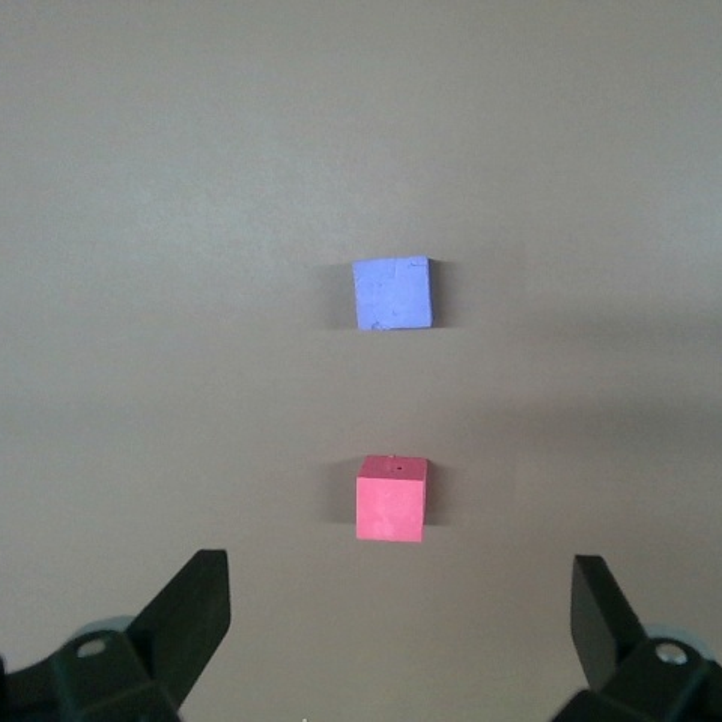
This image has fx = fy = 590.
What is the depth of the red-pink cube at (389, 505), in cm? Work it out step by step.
True size ≈ 7.8 cm
Opposite edges: (388, 540), (392, 456)
Apparent size = √((392 − 388)² + (540 − 456)²) = 84 px
Distance from the camera = focal length × true size ÷ apparent size = 590 × 7.8 ÷ 84 = 54.8 cm
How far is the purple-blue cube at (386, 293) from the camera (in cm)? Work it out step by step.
True size ≈ 6.1 cm
Opposite edges: (355, 296), (428, 291)
Apparent size = √((428 − 355)² + (296 − 291)²) = 73 px
Distance from the camera = focal length × true size ÷ apparent size = 590 × 6.1 ÷ 73 = 49.3 cm
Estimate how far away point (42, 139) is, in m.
0.527
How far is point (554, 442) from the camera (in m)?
0.567
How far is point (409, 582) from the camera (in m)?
0.597
